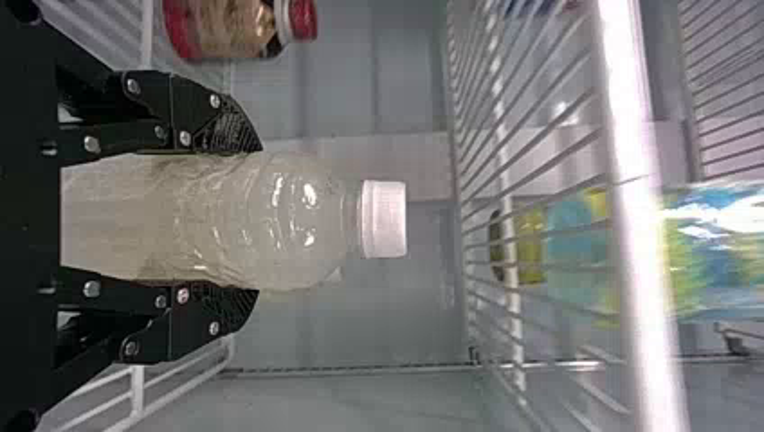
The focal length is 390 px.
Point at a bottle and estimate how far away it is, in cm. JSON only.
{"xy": [218, 29], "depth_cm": 33.9}
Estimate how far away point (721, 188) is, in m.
0.17
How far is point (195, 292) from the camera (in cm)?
13.7
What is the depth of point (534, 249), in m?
0.29
